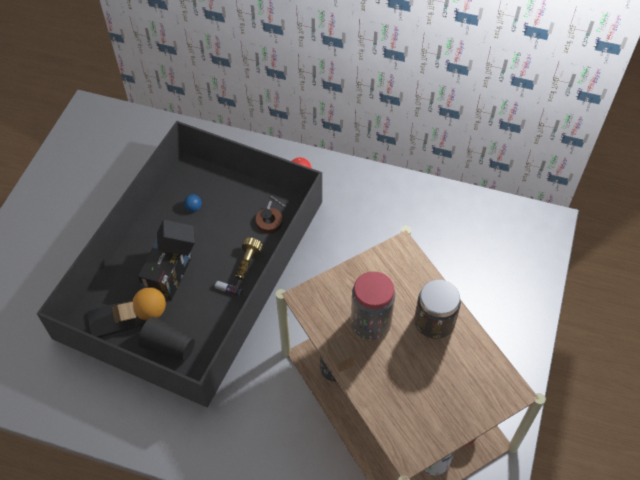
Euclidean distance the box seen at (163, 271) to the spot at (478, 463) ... 2.6 feet
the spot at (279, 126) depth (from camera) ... 8.3 feet
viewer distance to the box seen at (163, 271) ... 6.2 feet
